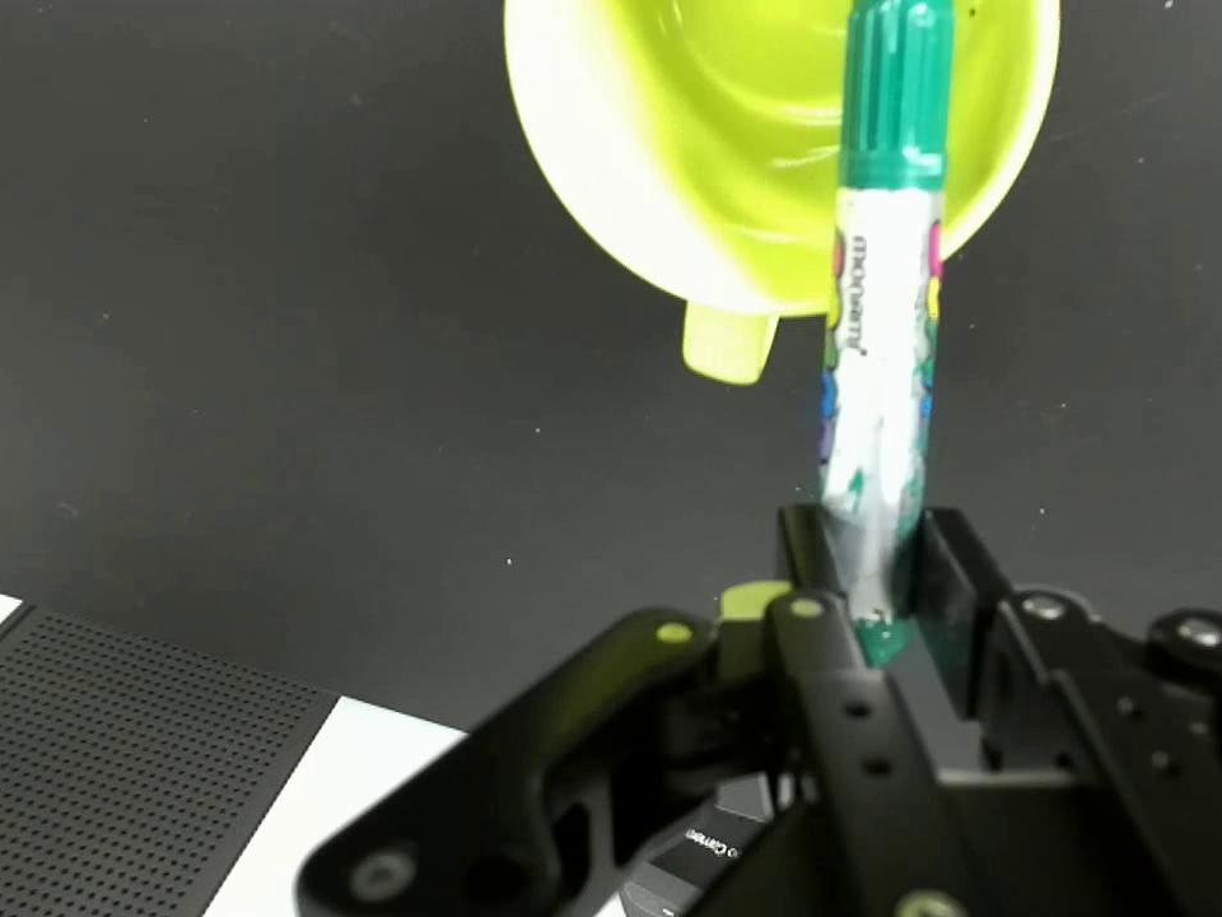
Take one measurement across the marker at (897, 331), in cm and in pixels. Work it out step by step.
True size ≈ 1.8 cm
Edge pixels: (828, 326), (936, 334)
Apparent size = √((936 - 828)² + (334 - 326)²) = 108 px
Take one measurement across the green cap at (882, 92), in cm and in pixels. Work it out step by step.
True size ≈ 1.6 cm
Edge pixels: (844, 90), (949, 97)
Apparent size = √((949 - 844)² + (97 - 90)²) = 105 px
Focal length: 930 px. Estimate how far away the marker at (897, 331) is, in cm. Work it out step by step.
Depth = focal length × true size / apparent size = 930 × 1.8 / 108 = 15.5 cm
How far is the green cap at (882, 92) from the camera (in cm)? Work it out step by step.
Depth = focal length × true size / apparent size = 930 × 1.6 / 105 = 14.2 cm
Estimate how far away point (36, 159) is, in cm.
30.0
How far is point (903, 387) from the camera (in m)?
0.153
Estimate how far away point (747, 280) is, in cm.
16.5
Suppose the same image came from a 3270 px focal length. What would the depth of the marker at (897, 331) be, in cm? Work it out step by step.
Depth = focal length × true size / apparent size = 3270 × 1.8 / 108 = 54.5 cm
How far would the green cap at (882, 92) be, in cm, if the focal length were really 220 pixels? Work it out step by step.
Depth = focal length × true size / apparent size = 220 × 1.6 / 105 = 3.4 cm
